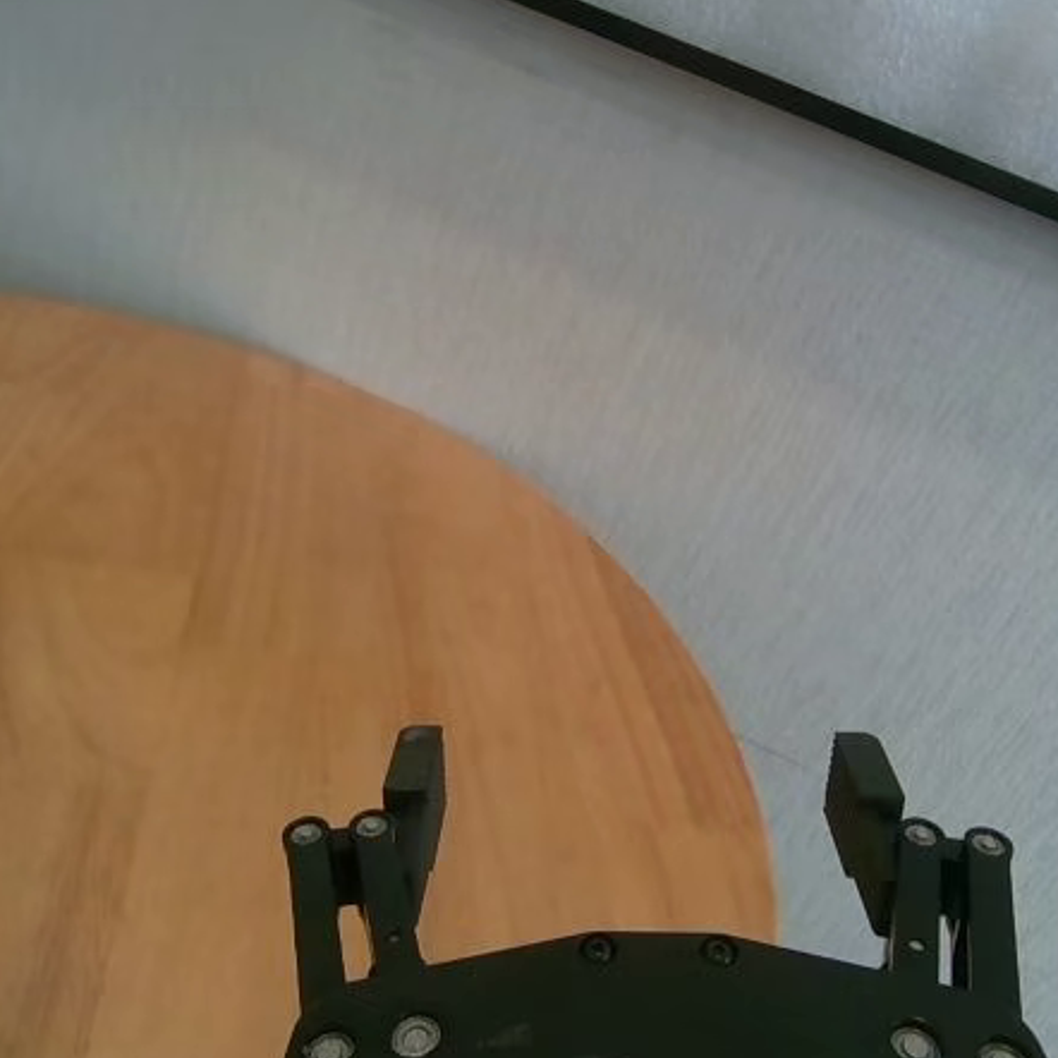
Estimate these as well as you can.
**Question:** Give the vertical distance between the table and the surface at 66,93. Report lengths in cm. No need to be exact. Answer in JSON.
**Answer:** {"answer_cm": 10}

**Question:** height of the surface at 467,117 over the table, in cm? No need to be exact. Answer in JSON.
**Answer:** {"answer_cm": 18}

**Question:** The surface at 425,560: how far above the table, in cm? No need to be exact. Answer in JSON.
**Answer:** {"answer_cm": 0}

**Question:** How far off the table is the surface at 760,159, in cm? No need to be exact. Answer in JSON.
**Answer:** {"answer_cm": 21}

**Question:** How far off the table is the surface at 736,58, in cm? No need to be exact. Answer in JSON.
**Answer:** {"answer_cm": 25}

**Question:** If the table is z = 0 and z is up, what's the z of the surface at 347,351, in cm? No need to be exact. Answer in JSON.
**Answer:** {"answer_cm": 2}

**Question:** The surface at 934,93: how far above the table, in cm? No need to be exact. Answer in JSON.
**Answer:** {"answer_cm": 27}

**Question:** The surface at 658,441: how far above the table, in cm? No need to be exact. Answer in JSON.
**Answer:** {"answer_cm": 5}

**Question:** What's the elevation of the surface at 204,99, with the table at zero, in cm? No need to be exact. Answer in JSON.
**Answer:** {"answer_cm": 13}

